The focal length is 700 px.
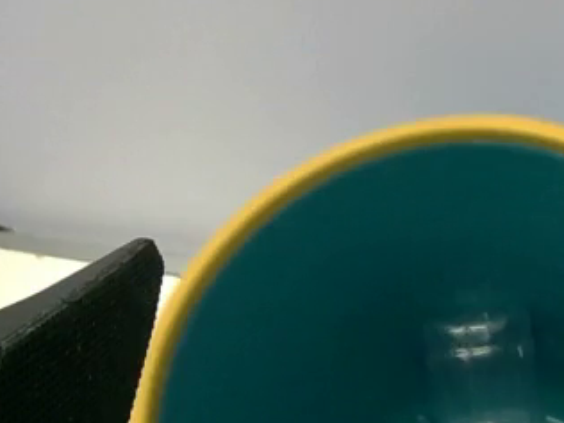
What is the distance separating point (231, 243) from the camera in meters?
0.327

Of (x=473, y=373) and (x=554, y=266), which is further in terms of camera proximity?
(x=473, y=373)

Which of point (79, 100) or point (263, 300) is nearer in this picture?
point (263, 300)

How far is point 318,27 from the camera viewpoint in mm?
401

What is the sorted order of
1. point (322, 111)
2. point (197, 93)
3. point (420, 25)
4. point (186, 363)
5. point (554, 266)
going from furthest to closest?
point (197, 93) > point (322, 111) > point (420, 25) > point (554, 266) > point (186, 363)

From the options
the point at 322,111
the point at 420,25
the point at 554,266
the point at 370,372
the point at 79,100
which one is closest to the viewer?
the point at 554,266

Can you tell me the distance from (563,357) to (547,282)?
0.200ft

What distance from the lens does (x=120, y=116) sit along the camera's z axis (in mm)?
561

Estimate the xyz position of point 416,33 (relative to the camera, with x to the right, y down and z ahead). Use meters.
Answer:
(0.074, -0.098, 0.376)

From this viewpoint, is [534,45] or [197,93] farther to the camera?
[197,93]

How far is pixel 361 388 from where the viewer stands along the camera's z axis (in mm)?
415

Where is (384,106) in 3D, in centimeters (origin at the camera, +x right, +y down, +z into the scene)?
(6.5, -6.6, 43.5)

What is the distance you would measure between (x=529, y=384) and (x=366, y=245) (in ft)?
0.424

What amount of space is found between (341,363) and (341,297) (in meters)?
0.044

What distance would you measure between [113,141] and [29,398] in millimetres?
517

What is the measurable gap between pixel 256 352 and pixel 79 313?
24.2 centimetres

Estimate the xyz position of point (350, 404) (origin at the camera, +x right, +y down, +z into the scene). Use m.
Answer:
(0.040, 0.111, 0.413)

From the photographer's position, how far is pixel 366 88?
428 millimetres

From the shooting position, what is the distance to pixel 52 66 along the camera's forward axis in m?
0.539

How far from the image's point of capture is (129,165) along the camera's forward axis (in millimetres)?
620

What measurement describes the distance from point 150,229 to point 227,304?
39.1 centimetres

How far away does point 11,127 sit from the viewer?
0.644 m

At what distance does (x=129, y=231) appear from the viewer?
728mm
